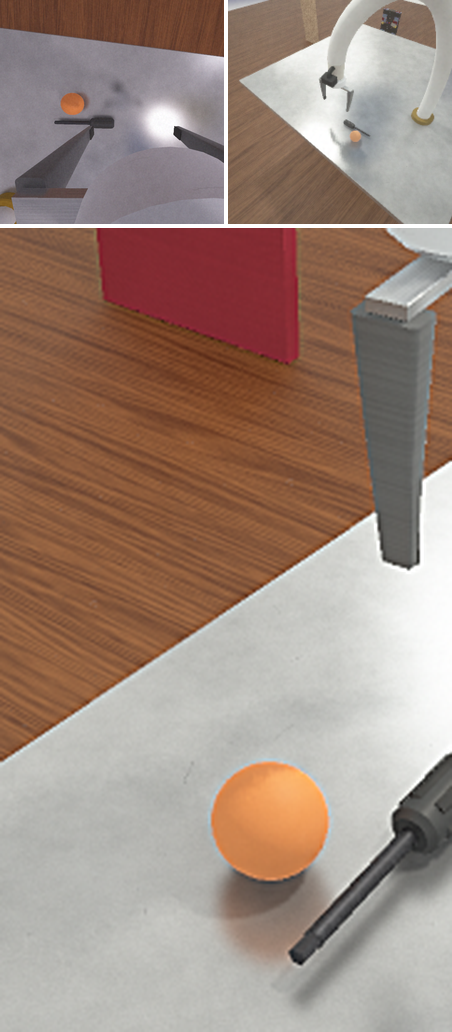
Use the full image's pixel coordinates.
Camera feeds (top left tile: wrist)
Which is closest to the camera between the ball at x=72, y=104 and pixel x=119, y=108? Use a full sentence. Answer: Looking at the ball at x=72, y=104 and pixel x=119, y=108, the camera sits closer to the ball at x=72, y=104.
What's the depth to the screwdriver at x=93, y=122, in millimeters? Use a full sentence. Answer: Looking through the camera, the screwdriver at x=93, y=122 is about 247 mm away.
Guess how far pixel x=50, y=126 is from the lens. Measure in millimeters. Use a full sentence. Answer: The camera is separated from pixel x=50, y=126 by 274 mm.
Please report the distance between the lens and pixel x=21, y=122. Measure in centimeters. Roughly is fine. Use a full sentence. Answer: Pixel x=21, y=122 has a depth from the camera of 28 cm.
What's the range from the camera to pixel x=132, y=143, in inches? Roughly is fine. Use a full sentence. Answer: Pixel x=132, y=143 lies at roughly 11 in from the camera.
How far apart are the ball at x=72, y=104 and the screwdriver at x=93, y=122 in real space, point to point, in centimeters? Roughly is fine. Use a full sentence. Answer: The distance of the ball at x=72, y=104 from the screwdriver at x=93, y=122 is about 5 cm.
